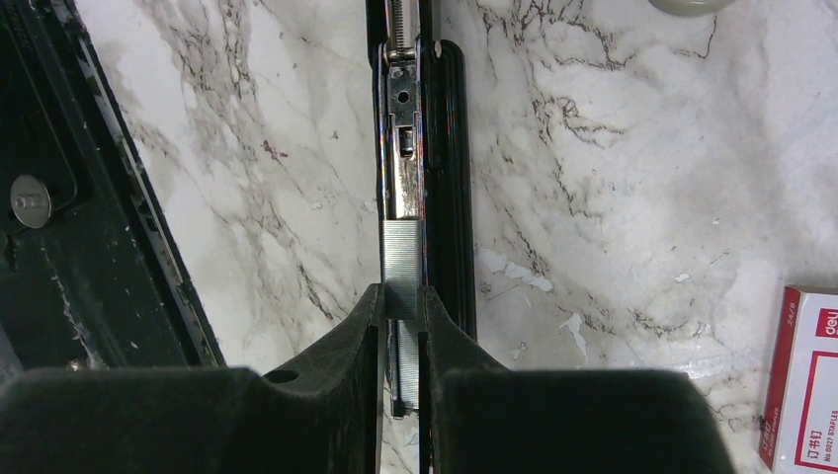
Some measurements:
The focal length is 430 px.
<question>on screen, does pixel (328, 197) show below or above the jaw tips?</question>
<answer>above</answer>
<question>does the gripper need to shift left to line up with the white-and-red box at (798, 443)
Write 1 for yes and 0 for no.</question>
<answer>0</answer>
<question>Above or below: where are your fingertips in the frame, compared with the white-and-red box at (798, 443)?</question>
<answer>above</answer>
